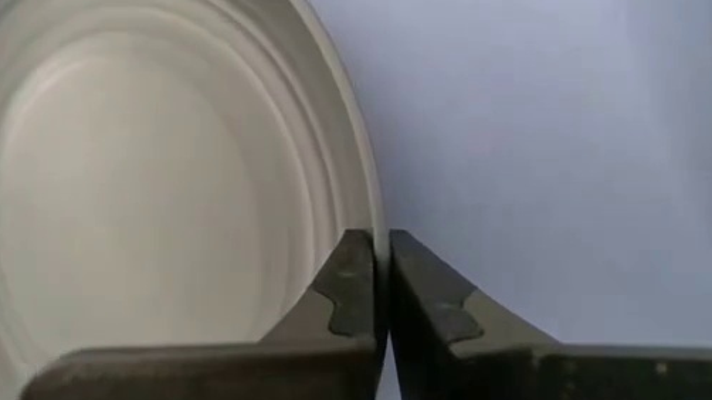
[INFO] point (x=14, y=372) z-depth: 16.0 cm
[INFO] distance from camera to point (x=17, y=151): 15.4 cm
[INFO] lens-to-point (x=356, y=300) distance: 7.4 cm
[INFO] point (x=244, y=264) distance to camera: 13.4 cm
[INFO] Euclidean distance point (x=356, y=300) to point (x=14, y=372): 15.6 cm
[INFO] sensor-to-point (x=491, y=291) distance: 12.4 cm
